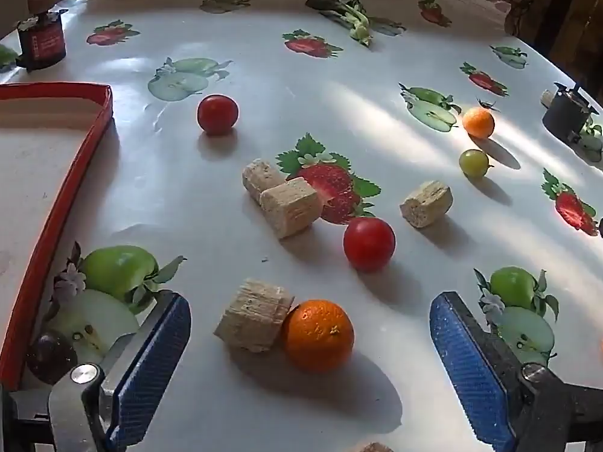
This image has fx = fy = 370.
With x counting up from the image's left edge, would assigning the green fruit at (513,285)'s x to the beige block at (292,206) by mistake give an x that is too large or too small?
Answer:
Too large.
If a robot misplaced the green fruit at (513,285) onto the beige block at (292,206)'s location, which direction in the image fixes it, left or right?
Answer:
Right.
Would a gripper entering from the right border of the photo reach the red-rimmed tray at (31,137) sooner than one entering from the left border?
Answer:
No.
